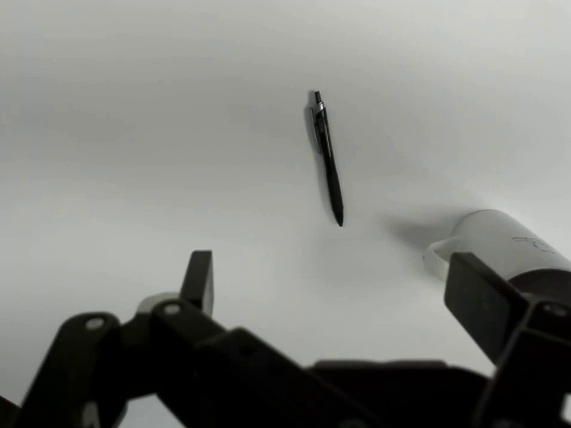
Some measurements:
**how much farther is the spot at pixel (x=33, y=259) compared to the spot at pixel (x=267, y=117)
Tell me briefly.**
Around 9.2 centimetres deeper.

**How far is the spot at pixel (x=426, y=239) from me, looking through this camera? Tell me briefly.**
47.4 centimetres.

**How far away does the spot at pixel (x=414, y=203) sit from the point where this was shot? Tell me briefly.**
Depth: 46.1 centimetres.

**Distance from camera to the spot at pixel (x=65, y=175): does it exceed 35 centimetres? (Y/N)**
Y

